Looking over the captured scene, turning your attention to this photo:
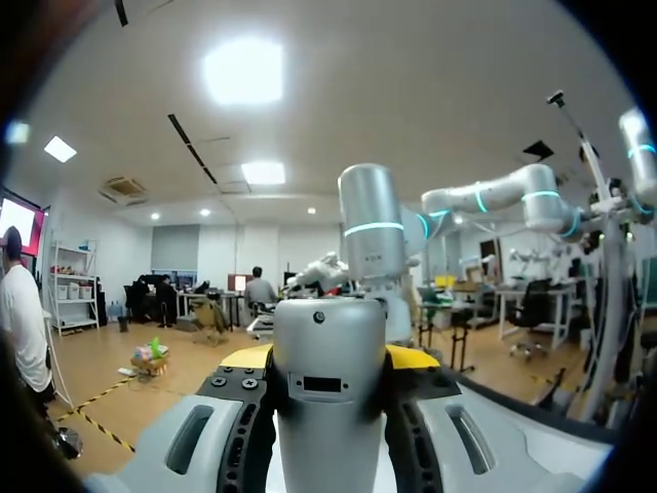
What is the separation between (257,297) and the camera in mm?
3604

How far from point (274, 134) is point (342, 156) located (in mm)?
983

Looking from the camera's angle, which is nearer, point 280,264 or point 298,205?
point 298,205

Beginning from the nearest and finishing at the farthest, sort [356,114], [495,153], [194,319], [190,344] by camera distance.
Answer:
[356,114] < [495,153] < [190,344] < [194,319]

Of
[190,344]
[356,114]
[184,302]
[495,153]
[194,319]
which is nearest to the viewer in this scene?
[356,114]

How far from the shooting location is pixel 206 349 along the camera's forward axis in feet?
8.605

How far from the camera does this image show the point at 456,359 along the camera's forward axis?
2.017 metres

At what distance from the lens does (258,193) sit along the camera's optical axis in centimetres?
366.6

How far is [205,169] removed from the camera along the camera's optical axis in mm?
2624

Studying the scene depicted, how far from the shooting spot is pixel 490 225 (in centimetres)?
428.5

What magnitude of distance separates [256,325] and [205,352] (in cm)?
195.1

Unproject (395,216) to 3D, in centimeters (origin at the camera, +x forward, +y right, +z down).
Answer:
(32.5, 9.6, -5.9)

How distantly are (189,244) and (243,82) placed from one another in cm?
429.9

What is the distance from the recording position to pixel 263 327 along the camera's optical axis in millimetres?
1302

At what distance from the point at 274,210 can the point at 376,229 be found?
14.233ft

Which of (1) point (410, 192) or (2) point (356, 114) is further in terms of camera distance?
(1) point (410, 192)

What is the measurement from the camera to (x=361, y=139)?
2.327 m

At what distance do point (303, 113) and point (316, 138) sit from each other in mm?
467

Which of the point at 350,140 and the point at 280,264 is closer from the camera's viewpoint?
the point at 350,140

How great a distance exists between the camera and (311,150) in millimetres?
2540

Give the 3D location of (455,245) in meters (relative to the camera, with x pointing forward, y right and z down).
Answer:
(4.612, 2.888, -0.196)

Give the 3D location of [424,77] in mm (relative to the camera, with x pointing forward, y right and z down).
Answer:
(1271, 771, -1505)

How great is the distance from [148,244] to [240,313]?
3.115 m
